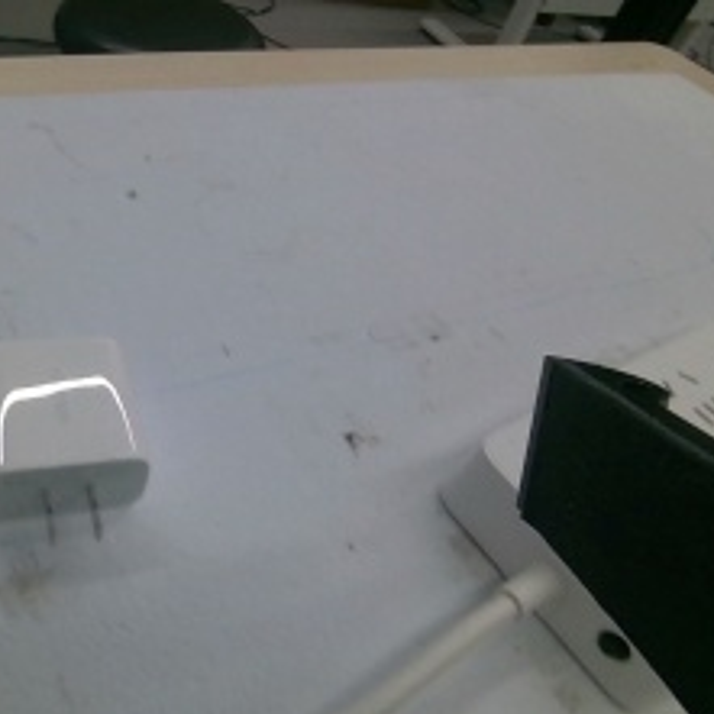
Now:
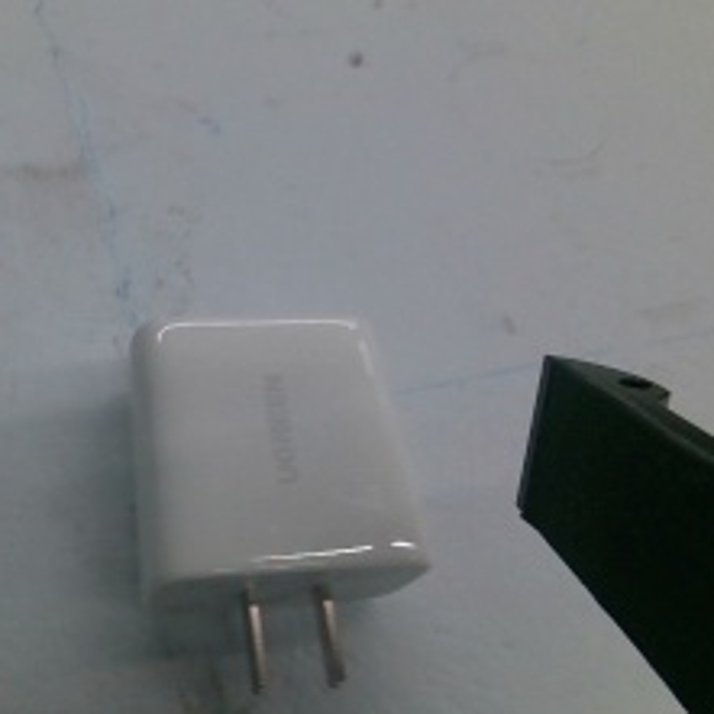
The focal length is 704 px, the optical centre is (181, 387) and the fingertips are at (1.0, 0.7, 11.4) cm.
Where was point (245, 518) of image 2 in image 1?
[38, 441]
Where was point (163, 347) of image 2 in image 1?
out of view
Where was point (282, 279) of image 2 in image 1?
[77, 327]
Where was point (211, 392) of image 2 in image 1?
[18, 377]
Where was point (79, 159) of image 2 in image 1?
out of view
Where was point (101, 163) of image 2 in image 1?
out of view
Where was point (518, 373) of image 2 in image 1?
[231, 378]
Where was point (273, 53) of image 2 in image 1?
[74, 192]
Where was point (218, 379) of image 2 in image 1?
[22, 370]
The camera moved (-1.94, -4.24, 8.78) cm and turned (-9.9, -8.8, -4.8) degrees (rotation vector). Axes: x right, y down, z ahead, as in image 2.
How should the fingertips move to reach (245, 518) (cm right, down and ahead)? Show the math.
In image 1: (38, 441)
Lens distortion: small
With the camera's turn undone = (38, 441) rotated by (9.9, 8.8, 4.8) degrees = (149, 312)
Shift in y = 312 - 518 = -206 px
Pixels from centre = 312 - 387 = -75 px
Depth = (focal length * move down - pixels from centre * move ahead) / shift = (704 * (-4.24) - (-75) * 8.78) / (-206) = (-2984.96 - (-658.5)) / (-206) = -2326.46 / (-206) = 11.3 cm
Right of the camera = (x - centre x) * depth / focal length = (245 - 181) * 11.3 / 704 = 1.0 cm
Down from the camera = (y - centre y) * depth / focal length = (518 - 387) * 11.3 / 704 = 2.1 cm
From the fingertips = (right, down, depth) - fingertips = (1.0, 2.1, 11.3) - (1.0, 0.7, 11.4) = (0.0, 1.4, -0.1) cm
Between the fingers? maybe
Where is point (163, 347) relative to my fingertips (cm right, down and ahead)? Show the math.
In image 1: out of view, so can't triangulate
Estimated depth ≈ 12.5 cm
Right of the camera = (x - centre x) * depth / focal length = (163 - 181) * 12.5 / 704 = -0.3 cm
Down from the camera = (y - centre y) * depth / focal length = (347 - 387) * 12.5 / 704 = -0.7 cm
From the fingertips = (right, down, depth) - fingertips = (-0.3, -0.7, 12.5) - (1.0, 0.7, 11.4) = (-1.3, -1.4, 1.1) cm
Between the fingers? no
